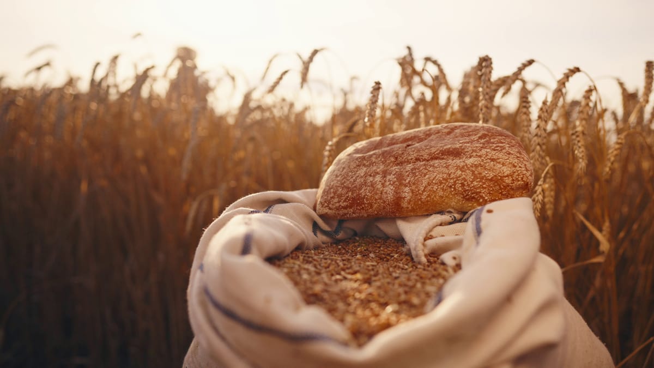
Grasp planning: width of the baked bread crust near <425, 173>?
10.4 cm
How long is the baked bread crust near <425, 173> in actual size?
26.0 cm
